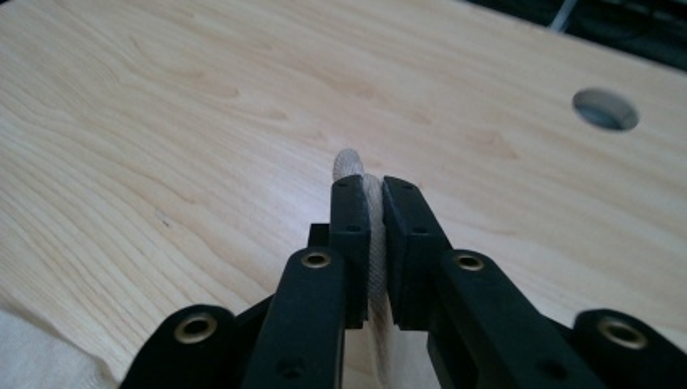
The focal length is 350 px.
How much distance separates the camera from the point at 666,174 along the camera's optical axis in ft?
0.805

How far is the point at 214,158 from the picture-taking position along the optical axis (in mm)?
252

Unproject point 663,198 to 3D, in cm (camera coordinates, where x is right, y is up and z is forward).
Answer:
(21.5, -0.3, 23.4)

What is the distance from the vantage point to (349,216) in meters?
0.086

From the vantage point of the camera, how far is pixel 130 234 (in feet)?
0.718

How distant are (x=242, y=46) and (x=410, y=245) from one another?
30.6 cm

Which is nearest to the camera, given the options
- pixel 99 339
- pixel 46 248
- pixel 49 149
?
pixel 99 339

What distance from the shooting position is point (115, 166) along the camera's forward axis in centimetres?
24.7

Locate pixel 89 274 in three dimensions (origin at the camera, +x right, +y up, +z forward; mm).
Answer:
(-148, -47, 204)

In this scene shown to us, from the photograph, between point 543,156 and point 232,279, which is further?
point 543,156

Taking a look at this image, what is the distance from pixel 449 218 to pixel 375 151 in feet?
0.233

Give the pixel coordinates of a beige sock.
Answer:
(349, 164)

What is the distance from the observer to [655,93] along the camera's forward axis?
0.955 ft

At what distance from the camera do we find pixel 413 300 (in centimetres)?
8.0

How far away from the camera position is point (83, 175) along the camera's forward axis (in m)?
0.242

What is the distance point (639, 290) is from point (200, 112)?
1.035 feet

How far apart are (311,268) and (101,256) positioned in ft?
0.650

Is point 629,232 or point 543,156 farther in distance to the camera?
point 543,156
